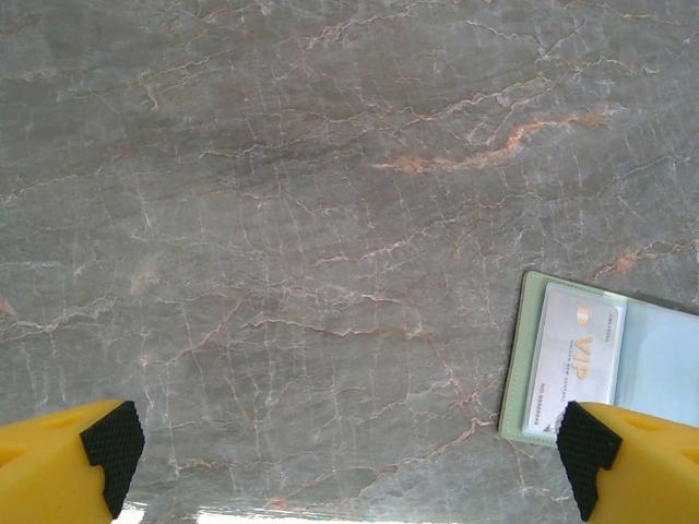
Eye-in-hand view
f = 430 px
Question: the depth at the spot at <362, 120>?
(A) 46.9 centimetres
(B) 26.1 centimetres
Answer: B

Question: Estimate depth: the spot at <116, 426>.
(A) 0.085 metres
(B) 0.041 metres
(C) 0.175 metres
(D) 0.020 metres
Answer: A

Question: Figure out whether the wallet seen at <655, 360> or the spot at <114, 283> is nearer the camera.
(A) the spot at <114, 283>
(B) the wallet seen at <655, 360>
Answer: A

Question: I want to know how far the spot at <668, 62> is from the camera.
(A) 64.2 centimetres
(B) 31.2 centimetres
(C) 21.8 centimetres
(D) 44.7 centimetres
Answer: B

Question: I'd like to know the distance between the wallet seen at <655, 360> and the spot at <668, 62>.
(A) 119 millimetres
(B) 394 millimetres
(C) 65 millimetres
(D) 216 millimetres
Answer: D

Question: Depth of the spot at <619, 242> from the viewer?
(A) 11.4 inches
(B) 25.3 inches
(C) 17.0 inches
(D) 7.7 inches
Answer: A

